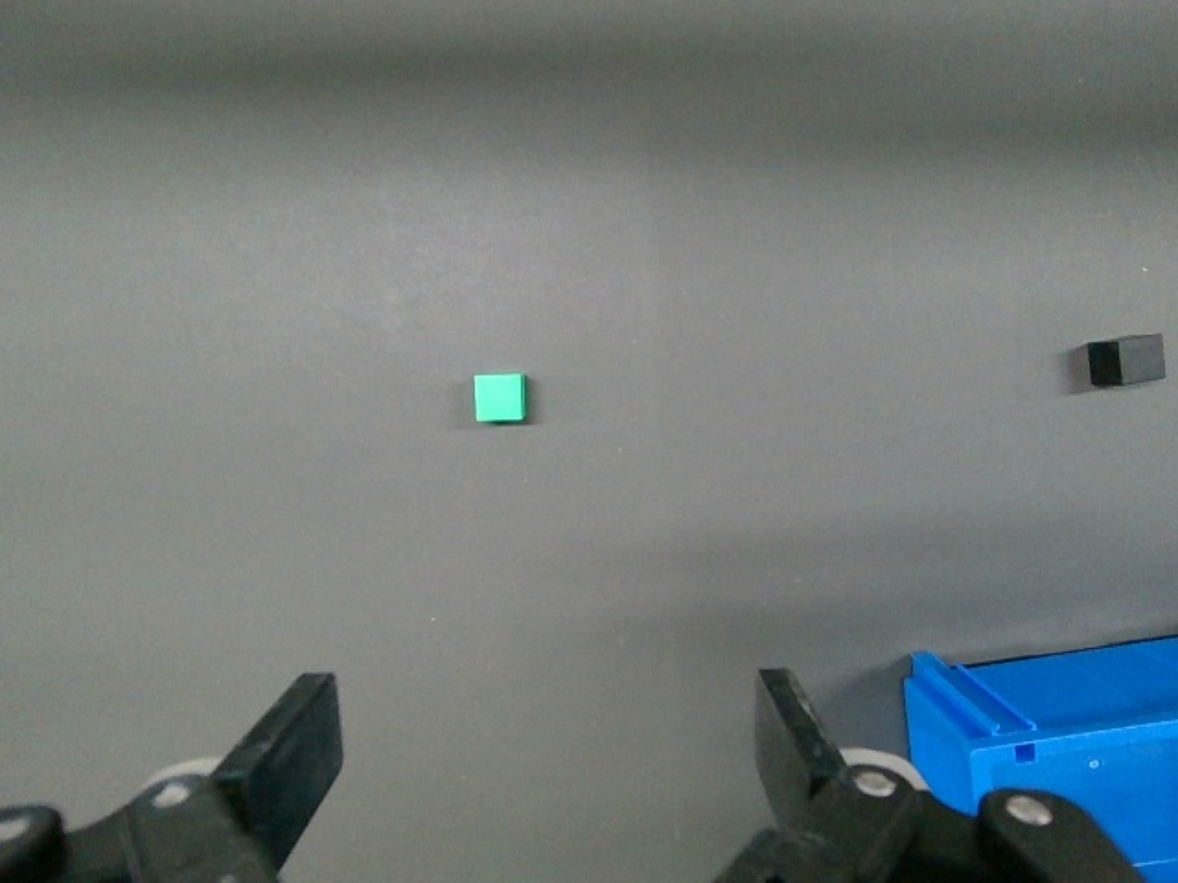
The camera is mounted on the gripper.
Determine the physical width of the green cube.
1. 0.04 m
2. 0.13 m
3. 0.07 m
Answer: 1. 0.04 m
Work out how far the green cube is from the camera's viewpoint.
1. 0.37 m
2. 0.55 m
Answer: 2. 0.55 m
